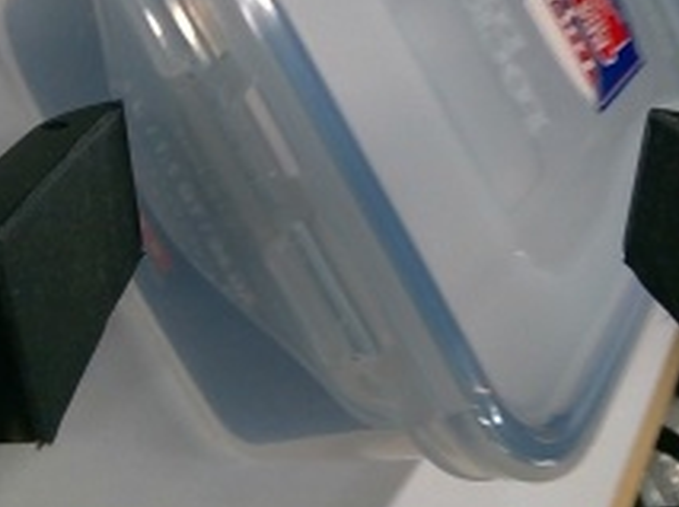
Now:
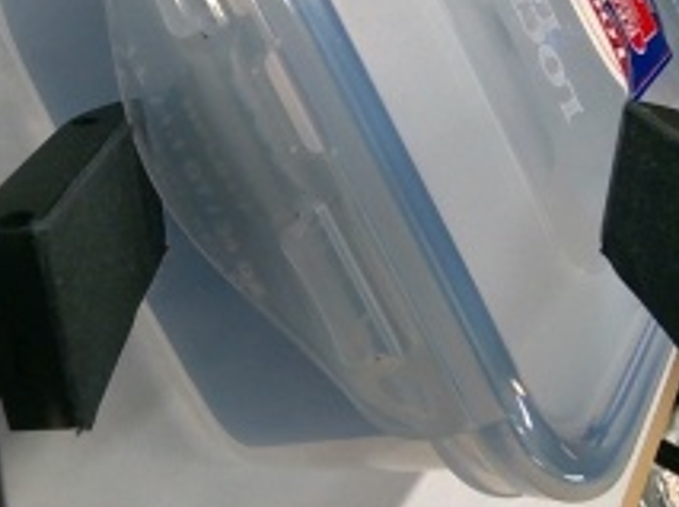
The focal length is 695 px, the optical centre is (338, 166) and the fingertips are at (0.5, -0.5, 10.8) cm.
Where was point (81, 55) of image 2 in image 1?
[82, 90]
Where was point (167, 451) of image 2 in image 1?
[173, 449]
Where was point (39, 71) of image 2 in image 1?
[46, 104]
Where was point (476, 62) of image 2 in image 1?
[439, 84]
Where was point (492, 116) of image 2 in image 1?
[454, 134]
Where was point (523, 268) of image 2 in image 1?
[488, 273]
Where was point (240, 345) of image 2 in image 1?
[239, 350]
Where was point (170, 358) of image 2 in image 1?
[174, 362]
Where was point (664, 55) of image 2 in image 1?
[635, 64]
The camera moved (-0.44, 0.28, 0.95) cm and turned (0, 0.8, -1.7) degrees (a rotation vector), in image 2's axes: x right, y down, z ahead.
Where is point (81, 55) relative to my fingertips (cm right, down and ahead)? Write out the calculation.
Match in image 1: (82, 90)
Lens distortion: small
Without the rotation = (82, 90) rotated by (0, -0.8, 1.7) degrees = (73, 82)
Disparity in y = 82 - 55 = 27 px
Pixels from centre = 82 - 166 = -84 px
Depth = (focal length * move down - pixels from centre * move ahead) / disparity = (695 * 0.28 - (-84) * 0.95) / 27 = (194.6 - (-79.8)) / 27 = 274.4 / 27 = 10.2 cm
Right of the camera = (x - centre x) * depth / focal length = (81 - 338) * 10.2 / 695 = -3.8 cm
Down from the camera = (y - centre y) * depth / focal length = (55 - 166) * 10.2 / 695 = -1.6 cm
Offset = (right, down, depth) - fingertips = (-3.8, -1.6, 10.2) - (0.5, -0.5, 10.8) = (-4.3, -1.1, -0.6) cm
If I closed now, would that point be between the fingertips? maybe
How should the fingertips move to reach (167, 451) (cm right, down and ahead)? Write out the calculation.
Match in image 1: (173, 449)
Lens distortion: small, but the parallax is too slight for a reliable depth
Estimated depth ~ 12.1 cm
Right of the camera = (x - centre x) * depth / focal length = (167 - 338) * 12.1 / 695 = -3.0 cm
Down from the camera = (y - centre y) * depth / focal length = (451 - 166) * 12.1 / 695 = 5.0 cm
Offset = (right, down, depth) - fingertips = (-3.0, 5.0, 12.1) - (0.5, -0.5, 10.8) = (-3.5, 5.5, 1.3) cm
If I closed now, would that point be between the fingertips? no
